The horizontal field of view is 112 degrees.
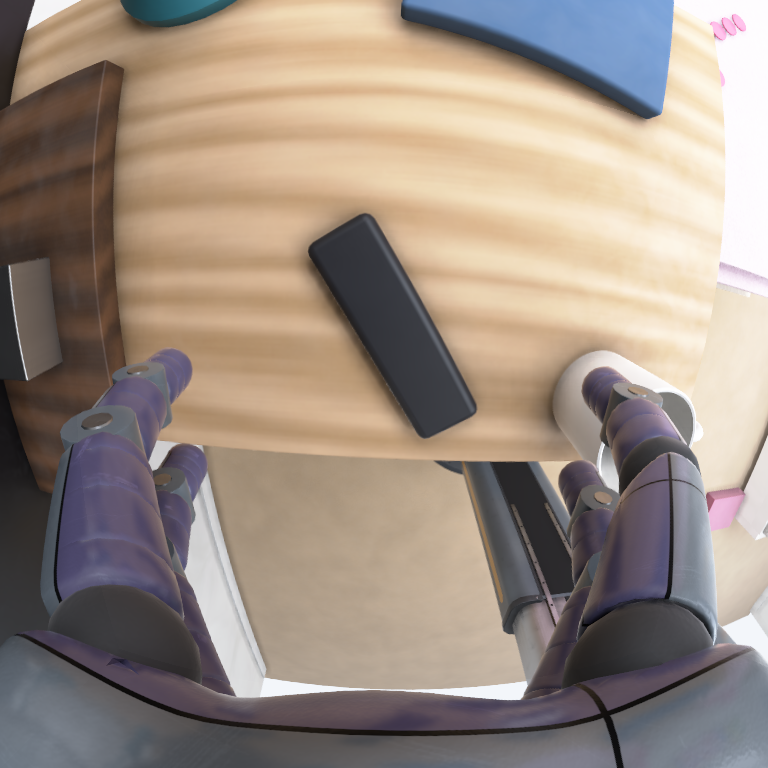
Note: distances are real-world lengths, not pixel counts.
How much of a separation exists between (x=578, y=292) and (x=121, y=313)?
39.5cm

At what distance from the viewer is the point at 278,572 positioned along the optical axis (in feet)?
6.59

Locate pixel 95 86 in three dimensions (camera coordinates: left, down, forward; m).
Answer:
(0.238, -0.245, 0.192)

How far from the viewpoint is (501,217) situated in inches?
10.50

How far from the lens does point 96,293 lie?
10.18 inches

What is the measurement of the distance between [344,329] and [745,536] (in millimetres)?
3632

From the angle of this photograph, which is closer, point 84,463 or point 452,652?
point 84,463

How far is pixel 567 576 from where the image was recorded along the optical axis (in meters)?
0.69

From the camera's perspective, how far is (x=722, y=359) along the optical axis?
1508 mm

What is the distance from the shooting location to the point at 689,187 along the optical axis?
244mm

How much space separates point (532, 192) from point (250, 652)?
3052 millimetres

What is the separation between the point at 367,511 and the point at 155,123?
179.5 centimetres

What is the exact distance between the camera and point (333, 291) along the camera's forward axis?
0.27 m

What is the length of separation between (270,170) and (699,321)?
15.88 inches

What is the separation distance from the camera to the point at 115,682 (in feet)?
0.08

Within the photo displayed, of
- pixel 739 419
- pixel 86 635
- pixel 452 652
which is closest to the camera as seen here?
pixel 86 635

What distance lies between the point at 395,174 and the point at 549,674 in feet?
0.96

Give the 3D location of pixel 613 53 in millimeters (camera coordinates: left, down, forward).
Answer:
(-177, -255, 188)

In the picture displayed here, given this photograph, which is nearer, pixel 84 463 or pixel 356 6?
pixel 84 463

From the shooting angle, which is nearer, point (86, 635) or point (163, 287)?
point (86, 635)

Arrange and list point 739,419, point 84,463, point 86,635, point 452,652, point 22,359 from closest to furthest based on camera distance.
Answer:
point 86,635, point 84,463, point 22,359, point 739,419, point 452,652

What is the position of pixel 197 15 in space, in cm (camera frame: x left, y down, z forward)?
(15.3, -30.3, 19.2)

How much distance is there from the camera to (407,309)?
27.6 centimetres
